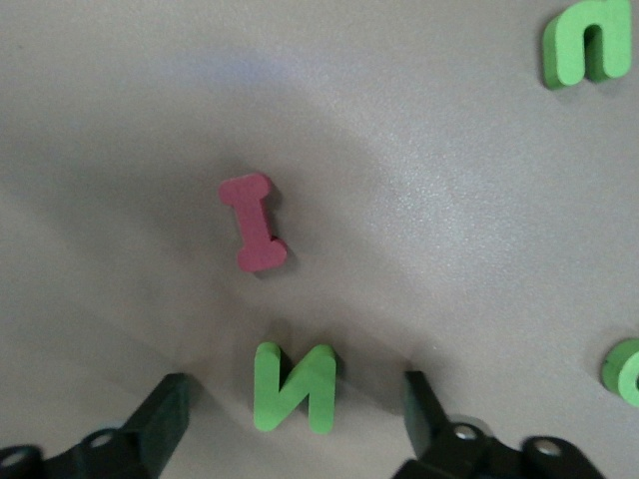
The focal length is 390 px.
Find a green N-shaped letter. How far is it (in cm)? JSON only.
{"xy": [312, 378], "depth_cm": 13.7}
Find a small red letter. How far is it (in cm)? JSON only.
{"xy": [263, 251], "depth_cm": 13.0}
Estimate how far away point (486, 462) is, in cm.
9.6
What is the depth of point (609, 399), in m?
0.147
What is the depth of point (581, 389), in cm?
14.6
